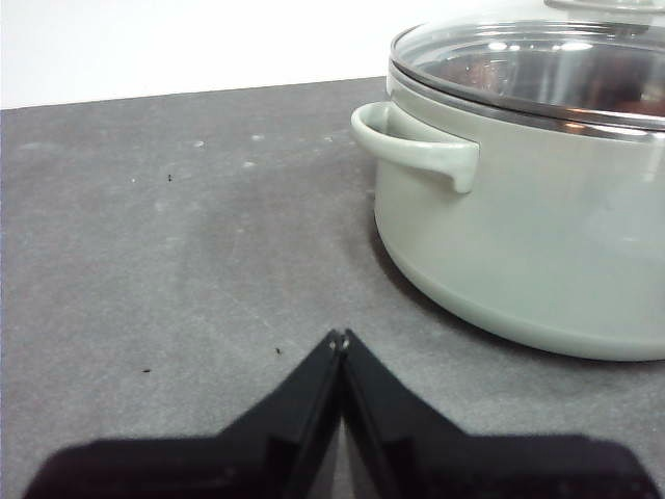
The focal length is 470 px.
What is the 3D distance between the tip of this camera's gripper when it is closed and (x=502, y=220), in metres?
0.118

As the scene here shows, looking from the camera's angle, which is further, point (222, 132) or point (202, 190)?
point (222, 132)

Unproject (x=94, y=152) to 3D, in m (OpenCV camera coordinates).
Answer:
(-0.266, -0.106, 0.512)

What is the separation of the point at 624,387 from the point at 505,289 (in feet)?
0.288

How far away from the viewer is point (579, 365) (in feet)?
0.858

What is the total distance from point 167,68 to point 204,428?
0.578 m

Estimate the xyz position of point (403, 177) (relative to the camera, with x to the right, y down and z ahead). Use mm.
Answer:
(34, -40, 255)

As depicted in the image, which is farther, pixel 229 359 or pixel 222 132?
pixel 222 132

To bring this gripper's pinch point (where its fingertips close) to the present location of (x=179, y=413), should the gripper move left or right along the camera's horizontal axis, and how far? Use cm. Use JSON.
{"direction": "left", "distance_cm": 8.1}

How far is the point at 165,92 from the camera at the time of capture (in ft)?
2.231

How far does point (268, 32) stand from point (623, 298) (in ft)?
2.001

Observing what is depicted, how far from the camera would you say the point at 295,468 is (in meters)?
0.072

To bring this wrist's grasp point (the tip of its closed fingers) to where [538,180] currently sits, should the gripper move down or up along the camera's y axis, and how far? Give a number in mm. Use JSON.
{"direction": "up", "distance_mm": 56}

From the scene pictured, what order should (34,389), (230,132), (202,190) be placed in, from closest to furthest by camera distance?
1. (34,389)
2. (202,190)
3. (230,132)

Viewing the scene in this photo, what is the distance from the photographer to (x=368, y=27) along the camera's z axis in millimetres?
703

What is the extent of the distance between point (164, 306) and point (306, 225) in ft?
0.423

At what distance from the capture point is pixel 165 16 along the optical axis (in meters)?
0.627

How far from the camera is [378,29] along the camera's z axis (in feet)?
2.324

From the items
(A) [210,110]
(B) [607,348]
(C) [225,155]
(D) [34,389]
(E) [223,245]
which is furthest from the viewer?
(A) [210,110]

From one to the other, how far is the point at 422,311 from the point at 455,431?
22.1cm

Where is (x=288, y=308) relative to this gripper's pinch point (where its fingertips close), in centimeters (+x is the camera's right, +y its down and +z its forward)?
(-3.3, 1.0, 17.0)

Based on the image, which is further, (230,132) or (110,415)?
(230,132)

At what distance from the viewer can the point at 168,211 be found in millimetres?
404

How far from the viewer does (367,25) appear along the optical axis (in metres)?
0.700

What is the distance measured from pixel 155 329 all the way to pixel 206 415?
0.252 feet

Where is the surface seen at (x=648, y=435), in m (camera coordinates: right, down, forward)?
(0.148, 0.089, 0.226)

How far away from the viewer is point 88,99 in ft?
2.159
